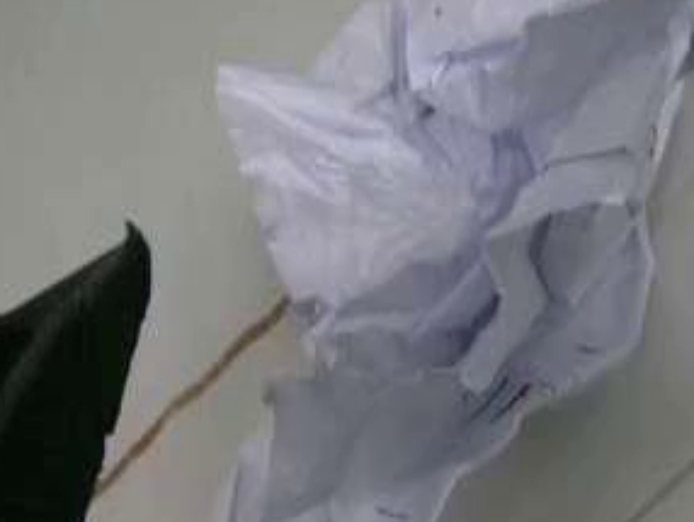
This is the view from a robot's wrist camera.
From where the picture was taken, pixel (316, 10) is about 28.3 centimeters away.
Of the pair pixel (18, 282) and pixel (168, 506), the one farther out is pixel (18, 282).
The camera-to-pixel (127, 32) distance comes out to 34.8 centimeters.
